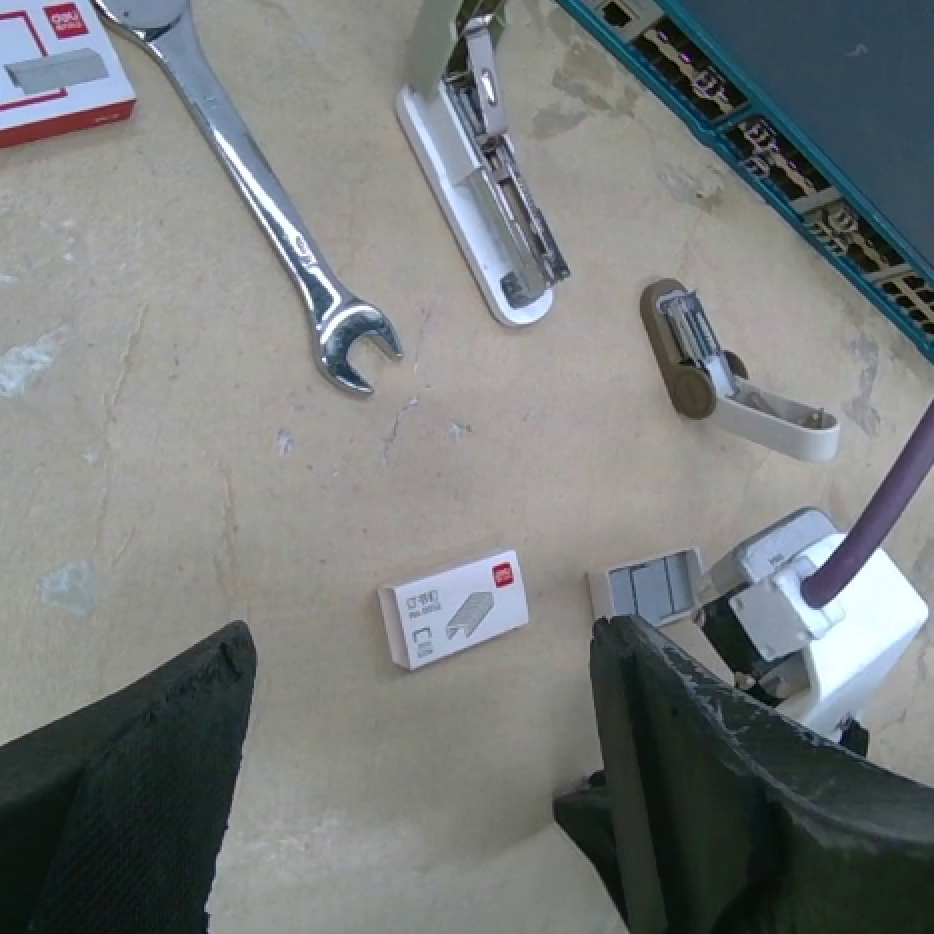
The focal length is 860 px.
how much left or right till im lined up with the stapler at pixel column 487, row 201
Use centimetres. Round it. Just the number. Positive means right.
+1
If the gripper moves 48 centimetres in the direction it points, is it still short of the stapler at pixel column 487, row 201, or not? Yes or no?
no
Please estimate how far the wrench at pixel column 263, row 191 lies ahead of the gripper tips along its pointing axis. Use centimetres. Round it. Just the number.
20
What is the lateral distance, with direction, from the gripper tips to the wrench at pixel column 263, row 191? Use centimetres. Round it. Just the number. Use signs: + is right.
-7
